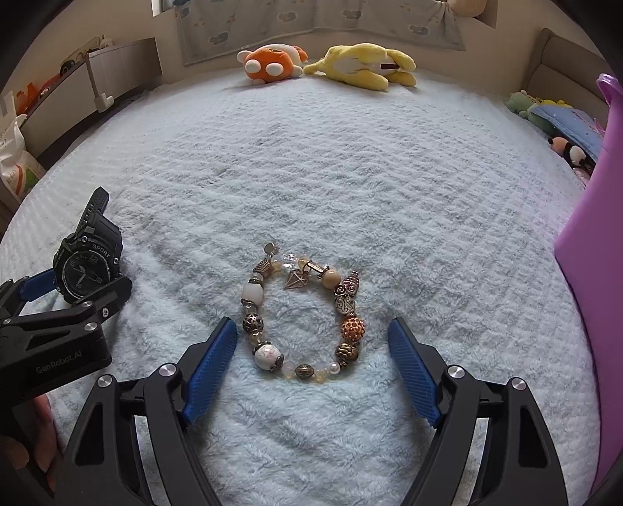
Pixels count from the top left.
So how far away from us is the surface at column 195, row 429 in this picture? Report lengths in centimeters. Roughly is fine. 8 cm.
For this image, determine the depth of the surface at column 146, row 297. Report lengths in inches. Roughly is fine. 5 in.
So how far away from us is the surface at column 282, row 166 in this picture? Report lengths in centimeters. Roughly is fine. 19 cm.
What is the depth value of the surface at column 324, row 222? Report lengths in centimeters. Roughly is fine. 15 cm.
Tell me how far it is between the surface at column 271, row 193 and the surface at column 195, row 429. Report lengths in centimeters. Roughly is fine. 15 cm.
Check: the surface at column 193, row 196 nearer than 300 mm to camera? Yes.
